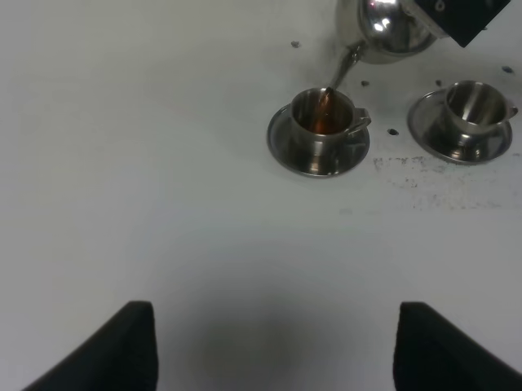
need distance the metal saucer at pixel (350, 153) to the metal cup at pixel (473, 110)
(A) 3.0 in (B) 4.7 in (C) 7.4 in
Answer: B
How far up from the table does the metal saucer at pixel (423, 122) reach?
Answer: 0.6 in
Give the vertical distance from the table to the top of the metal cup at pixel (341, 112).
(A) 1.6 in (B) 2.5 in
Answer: A
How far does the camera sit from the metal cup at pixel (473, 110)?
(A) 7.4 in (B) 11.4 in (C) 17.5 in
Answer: C
